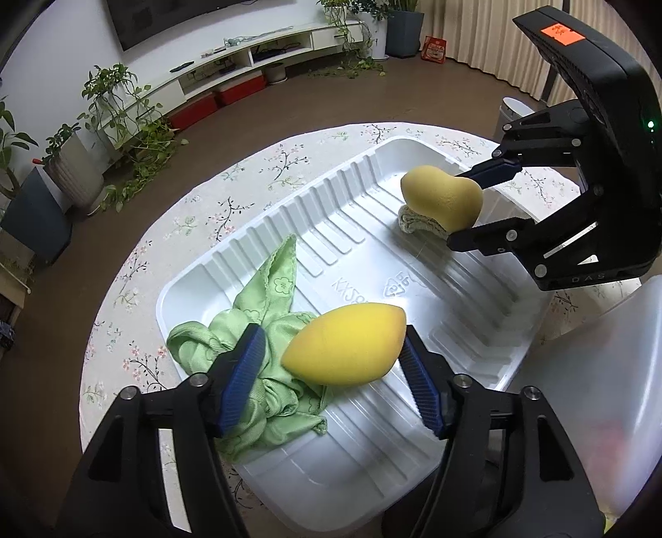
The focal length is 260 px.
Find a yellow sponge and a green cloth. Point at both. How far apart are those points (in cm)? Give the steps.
Yellow sponge: at (352, 344), depth ≈ 10.0 cm
Green cloth: at (284, 406), depth ≈ 11.1 cm
Gap in the image plane ≈ 4.9 cm
Depth gap = 11.1 - 10.0 = 1.1 cm
Distance = sqrt(gap in the image plane^2 + depth gap^2) = sqrt(4.9^2 + 1.1^2) = 5.0 cm
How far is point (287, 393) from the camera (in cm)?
11.4
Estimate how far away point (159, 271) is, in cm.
20.5
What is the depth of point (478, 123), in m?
1.118
